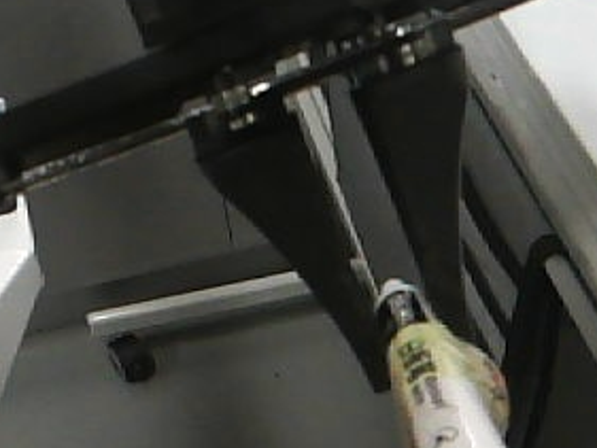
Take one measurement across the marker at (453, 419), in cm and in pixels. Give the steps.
Actual span ≈ 2.0 cm
Edge pixels: (404, 433), (509, 405)
Span in the image = sqrt((509 - 404)^2 + (433 - 405)^2) = 109 px
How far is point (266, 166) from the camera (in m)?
0.22
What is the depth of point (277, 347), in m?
1.40
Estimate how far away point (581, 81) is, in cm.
34.4
